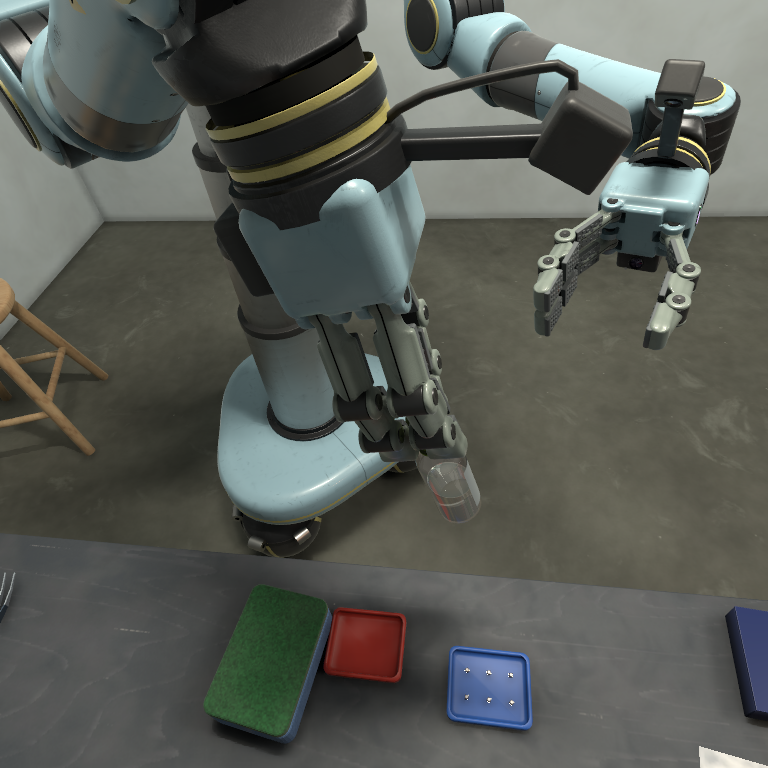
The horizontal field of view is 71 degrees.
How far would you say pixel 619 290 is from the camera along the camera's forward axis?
6.020 ft

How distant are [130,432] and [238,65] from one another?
63.67 inches

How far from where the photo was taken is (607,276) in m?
1.891

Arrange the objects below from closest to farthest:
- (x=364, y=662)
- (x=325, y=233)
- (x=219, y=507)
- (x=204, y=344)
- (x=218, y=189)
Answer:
(x=325, y=233), (x=364, y=662), (x=218, y=189), (x=219, y=507), (x=204, y=344)

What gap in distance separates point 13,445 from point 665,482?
71.44 inches

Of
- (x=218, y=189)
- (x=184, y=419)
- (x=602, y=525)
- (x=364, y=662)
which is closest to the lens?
(x=364, y=662)

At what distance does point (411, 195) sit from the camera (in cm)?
21.8

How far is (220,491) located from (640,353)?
4.215ft

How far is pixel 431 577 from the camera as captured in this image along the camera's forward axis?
459mm

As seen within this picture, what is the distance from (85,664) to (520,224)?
6.836 ft

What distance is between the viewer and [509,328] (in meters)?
1.753

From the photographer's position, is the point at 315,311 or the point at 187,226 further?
the point at 187,226

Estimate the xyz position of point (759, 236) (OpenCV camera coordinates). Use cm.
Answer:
(137.7, -54.1, 197.2)

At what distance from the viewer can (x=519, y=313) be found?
179.9 cm

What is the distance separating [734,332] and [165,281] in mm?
1996

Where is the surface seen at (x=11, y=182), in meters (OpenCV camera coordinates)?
(-1.355, -0.733, 1.957)

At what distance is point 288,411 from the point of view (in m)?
1.144

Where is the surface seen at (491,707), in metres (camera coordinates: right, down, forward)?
(0.078, 0.233, 0.388)

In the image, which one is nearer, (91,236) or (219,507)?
(219,507)

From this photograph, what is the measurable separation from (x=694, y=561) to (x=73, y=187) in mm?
2573

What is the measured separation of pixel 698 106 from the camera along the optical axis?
0.426 meters

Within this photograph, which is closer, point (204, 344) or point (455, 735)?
point (455, 735)

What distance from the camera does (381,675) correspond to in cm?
40.8
